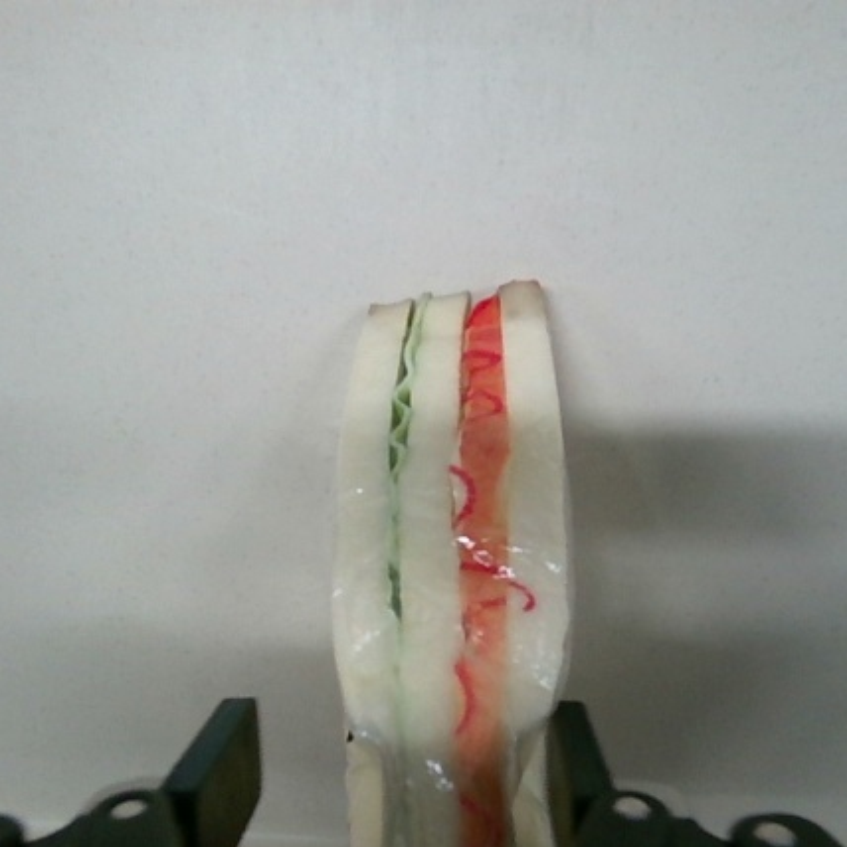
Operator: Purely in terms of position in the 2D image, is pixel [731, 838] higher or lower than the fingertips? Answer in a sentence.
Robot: Pixel [731, 838] is lower in the 2D image.
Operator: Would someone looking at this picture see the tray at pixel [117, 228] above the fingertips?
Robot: Yes.
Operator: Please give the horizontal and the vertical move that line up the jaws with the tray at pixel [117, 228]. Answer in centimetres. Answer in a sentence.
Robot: To line the gripper up with the tray, it should move 8.1 cm left and 11.3 cm up.
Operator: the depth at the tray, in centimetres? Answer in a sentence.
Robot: Relative to the camera, the tray sits at a depth of 20.5 cm.
